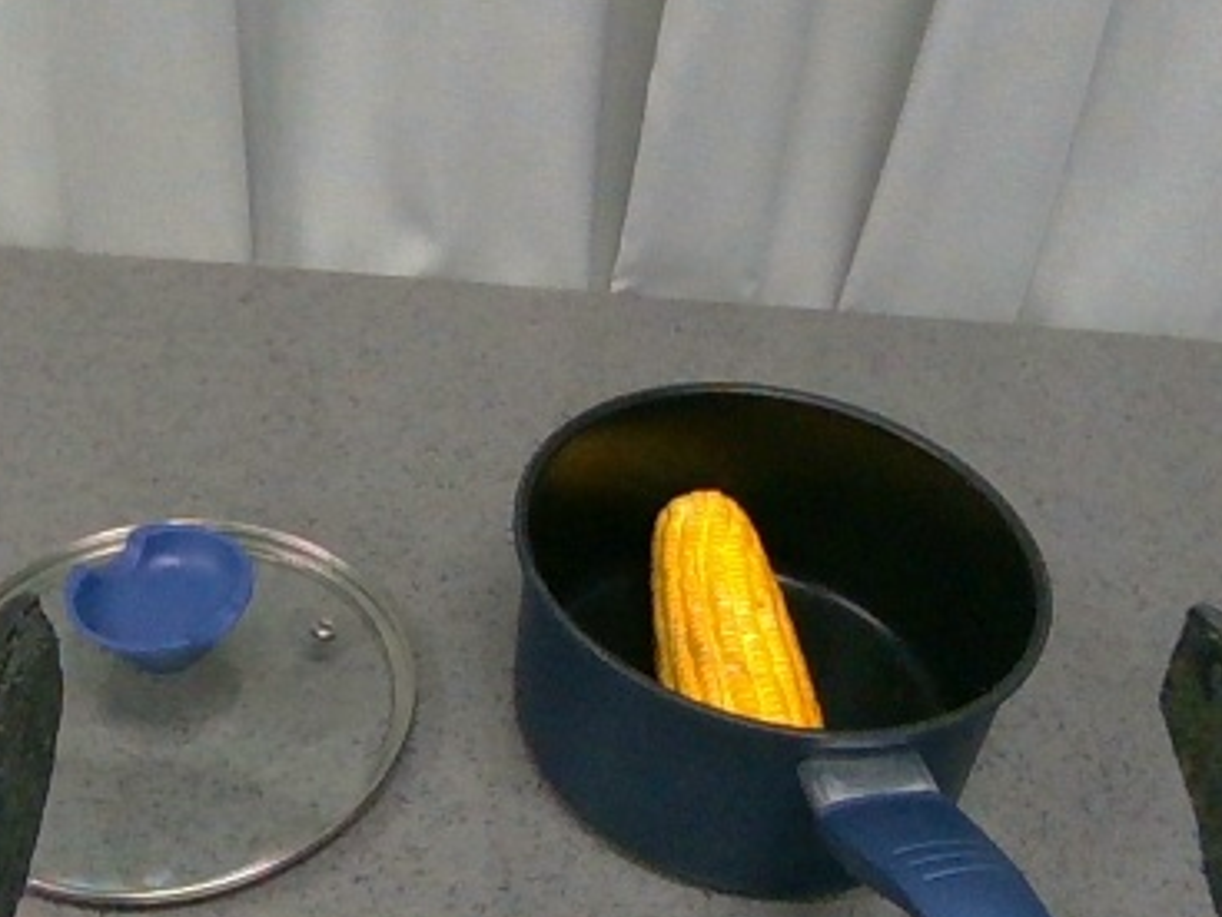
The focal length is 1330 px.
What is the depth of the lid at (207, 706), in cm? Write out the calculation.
True span ≈ 12.4 cm
Edge pixels: (170, 522), (245, 886)
Apparent span = √((245 − 170)² + (886 − 522)²) = 372 px
Distance = focal length × true span ÷ apparent span = 1330 × 12.4 ÷ 372 = 44.3 cm
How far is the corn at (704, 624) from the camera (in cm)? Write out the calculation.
True span ≈ 4.1 cm
Edge pixels: (659, 639), (782, 600)
Apparent span = √((782 − 659)² + (639 − 600)²) = 129 px
Distance = focal length × true span ÷ apparent span = 1330 × 4.1 ÷ 129 = 42.3 cm
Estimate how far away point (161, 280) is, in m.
0.707
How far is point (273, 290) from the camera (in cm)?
70.7
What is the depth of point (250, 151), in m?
0.706
